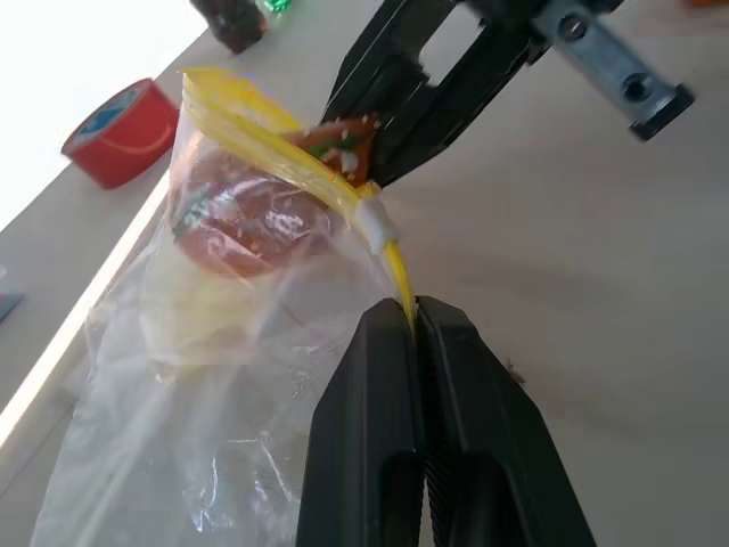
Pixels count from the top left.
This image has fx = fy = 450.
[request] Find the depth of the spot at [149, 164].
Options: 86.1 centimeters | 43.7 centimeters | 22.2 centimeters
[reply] 43.7 centimeters
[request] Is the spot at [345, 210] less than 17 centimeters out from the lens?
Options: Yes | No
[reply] Yes
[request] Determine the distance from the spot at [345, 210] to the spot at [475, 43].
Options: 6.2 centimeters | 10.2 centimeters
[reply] 6.2 centimeters
